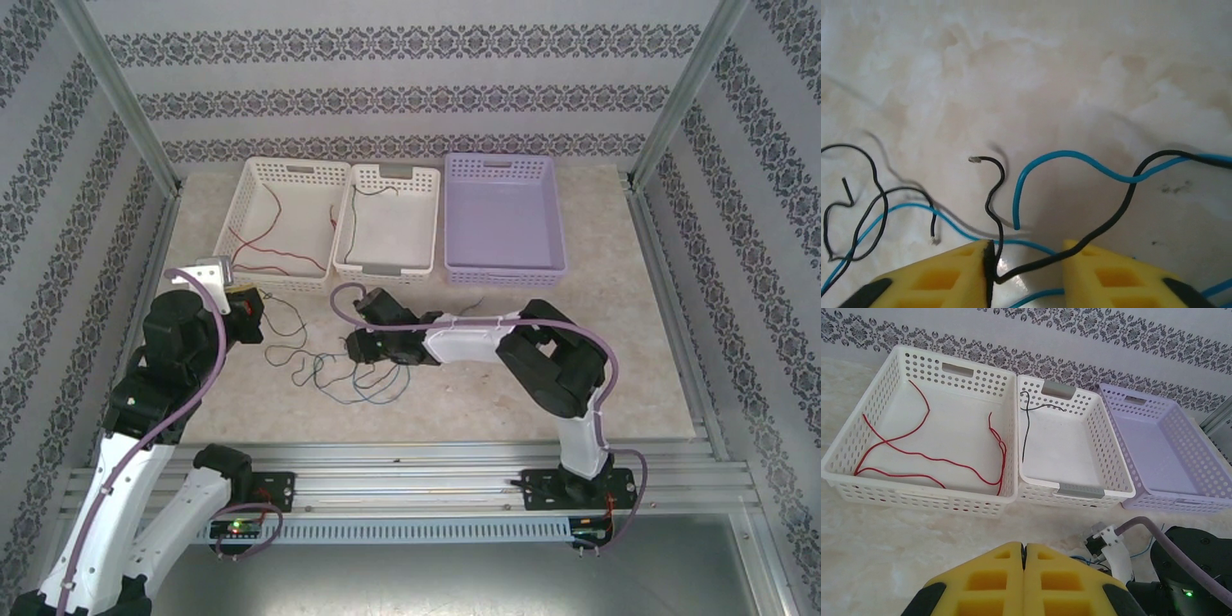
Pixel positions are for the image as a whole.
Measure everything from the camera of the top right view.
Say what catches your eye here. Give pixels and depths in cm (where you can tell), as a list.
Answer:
- black cable (988,201)
- blue cable (1062,152)
- bench (1045,77): 11.2 cm

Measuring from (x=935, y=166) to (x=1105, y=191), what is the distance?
8.5cm

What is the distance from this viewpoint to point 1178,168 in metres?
0.089

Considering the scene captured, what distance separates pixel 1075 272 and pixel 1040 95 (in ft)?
0.241

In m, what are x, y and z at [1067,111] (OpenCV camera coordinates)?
(0.017, -0.019, 0.106)

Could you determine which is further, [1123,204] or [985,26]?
[985,26]

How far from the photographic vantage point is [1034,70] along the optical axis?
0.114 metres

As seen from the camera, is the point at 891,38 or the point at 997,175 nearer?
the point at 997,175

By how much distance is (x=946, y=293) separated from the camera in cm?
6.0

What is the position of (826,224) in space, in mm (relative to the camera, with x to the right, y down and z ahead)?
(-129, 44, 161)

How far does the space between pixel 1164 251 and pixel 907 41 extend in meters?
0.169

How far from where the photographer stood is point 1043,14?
0.115 metres

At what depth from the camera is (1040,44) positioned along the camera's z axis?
0.114m

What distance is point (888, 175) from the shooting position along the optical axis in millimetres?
144

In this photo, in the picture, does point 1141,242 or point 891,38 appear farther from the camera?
point 891,38

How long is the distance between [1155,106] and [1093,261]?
0.198ft

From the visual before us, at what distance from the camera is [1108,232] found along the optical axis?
3.77 inches

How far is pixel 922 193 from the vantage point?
132 millimetres
